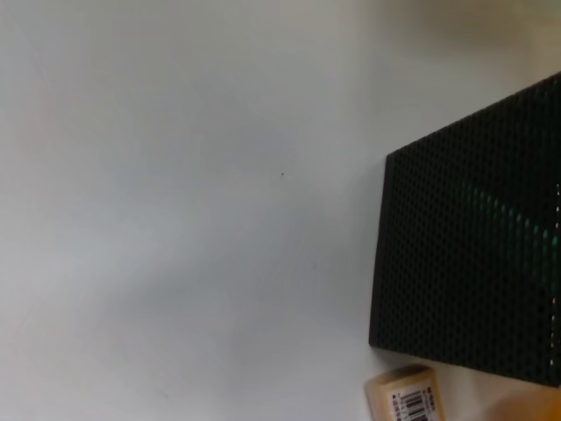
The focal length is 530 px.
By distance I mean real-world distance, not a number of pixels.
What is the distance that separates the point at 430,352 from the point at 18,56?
156 mm

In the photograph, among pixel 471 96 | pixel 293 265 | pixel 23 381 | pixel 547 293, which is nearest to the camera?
pixel 547 293

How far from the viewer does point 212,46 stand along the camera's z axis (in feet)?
0.617

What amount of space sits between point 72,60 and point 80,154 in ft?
0.101

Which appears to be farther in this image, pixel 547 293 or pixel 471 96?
pixel 471 96

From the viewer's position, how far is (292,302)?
0.184 metres

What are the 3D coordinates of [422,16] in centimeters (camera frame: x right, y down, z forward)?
(5.5, -8.0, 21.9)

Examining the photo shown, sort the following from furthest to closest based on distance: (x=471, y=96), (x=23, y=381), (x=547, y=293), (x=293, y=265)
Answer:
(x=471, y=96) → (x=293, y=265) → (x=23, y=381) → (x=547, y=293)

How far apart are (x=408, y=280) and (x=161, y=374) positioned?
0.084 meters

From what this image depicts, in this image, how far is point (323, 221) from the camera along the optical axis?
192mm

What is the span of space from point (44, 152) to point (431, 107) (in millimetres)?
143

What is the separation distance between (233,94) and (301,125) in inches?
1.07

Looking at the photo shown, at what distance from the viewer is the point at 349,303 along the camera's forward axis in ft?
0.626

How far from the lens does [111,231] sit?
168mm

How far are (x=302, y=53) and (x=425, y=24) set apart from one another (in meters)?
0.057

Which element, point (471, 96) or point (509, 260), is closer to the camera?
point (509, 260)

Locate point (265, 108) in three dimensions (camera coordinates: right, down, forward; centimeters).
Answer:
(-0.8, -3.7, 19.1)

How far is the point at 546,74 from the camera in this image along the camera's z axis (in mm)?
236

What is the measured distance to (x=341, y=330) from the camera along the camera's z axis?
188mm

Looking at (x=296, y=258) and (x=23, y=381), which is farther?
(x=296, y=258)

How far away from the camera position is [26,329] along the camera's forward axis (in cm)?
15.7

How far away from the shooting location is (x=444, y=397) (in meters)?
0.198

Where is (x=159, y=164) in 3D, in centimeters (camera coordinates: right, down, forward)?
(-4.2, -1.6, 17.6)
